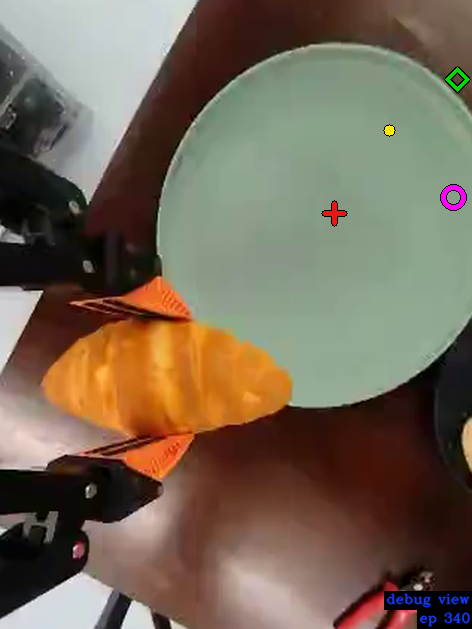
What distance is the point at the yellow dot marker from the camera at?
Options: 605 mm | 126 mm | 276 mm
276 mm
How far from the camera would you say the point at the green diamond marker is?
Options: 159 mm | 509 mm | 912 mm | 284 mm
284 mm
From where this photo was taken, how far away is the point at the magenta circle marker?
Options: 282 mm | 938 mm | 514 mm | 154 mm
282 mm
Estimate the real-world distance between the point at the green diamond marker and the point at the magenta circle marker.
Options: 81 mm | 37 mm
81 mm
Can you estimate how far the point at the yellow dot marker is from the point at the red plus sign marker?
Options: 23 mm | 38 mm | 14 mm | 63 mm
63 mm
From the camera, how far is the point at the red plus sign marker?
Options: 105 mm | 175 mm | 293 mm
293 mm
